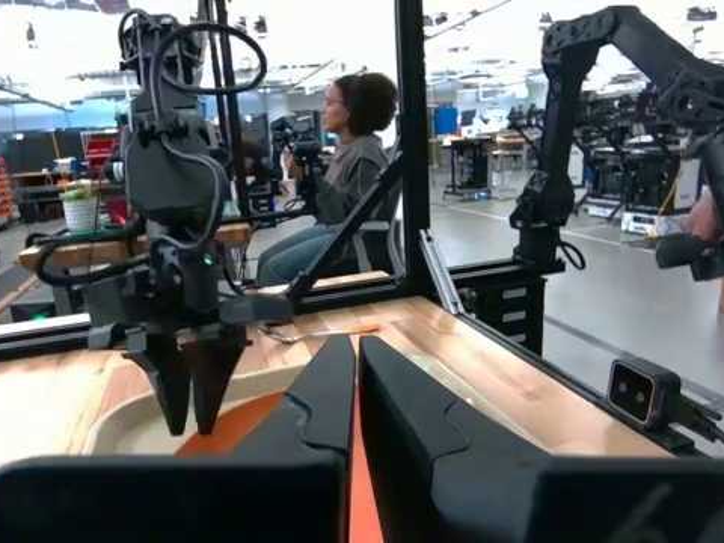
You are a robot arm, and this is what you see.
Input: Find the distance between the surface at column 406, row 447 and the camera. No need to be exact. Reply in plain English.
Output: Looks like 0.07m.
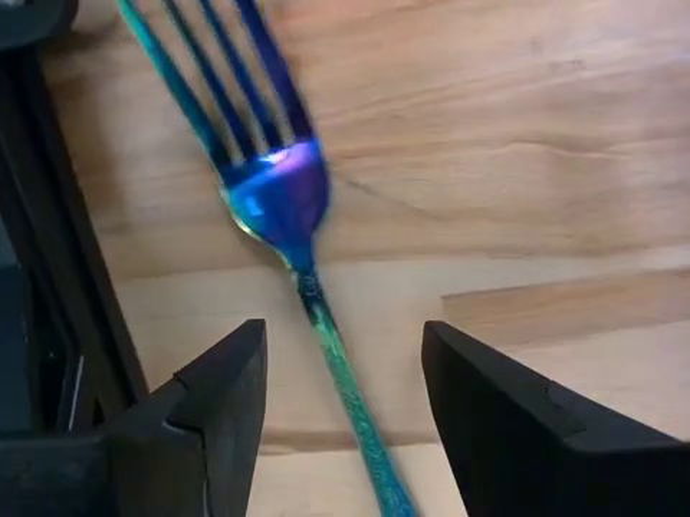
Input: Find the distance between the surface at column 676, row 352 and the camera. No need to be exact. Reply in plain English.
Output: Looks like 0.12m.
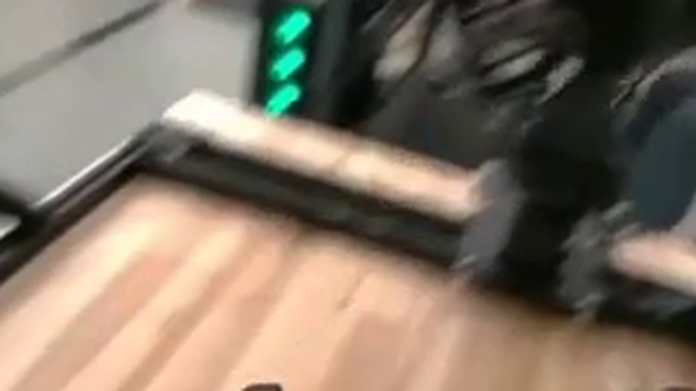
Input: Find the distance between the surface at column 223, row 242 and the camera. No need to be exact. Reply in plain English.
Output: Looks like 0.72m.
